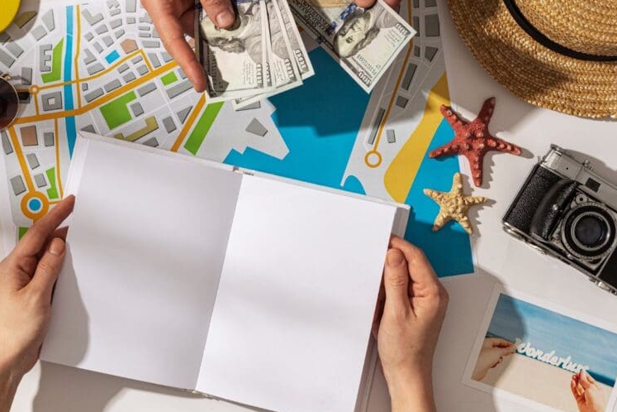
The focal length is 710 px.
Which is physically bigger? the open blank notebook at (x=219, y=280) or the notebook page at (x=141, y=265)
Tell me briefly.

The open blank notebook is the bigger object.

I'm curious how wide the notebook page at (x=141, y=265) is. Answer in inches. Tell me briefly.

It measures about 5.4 in.

